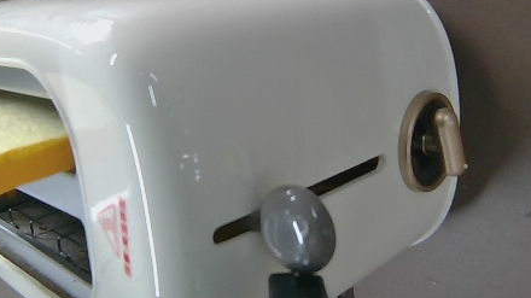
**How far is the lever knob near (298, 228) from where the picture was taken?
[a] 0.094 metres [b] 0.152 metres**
[b]

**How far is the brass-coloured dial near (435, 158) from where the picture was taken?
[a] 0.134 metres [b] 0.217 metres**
[b]

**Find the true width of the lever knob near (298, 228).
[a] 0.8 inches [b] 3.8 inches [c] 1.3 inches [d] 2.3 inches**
[a]

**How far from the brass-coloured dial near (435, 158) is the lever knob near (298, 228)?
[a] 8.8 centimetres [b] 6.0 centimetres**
[a]

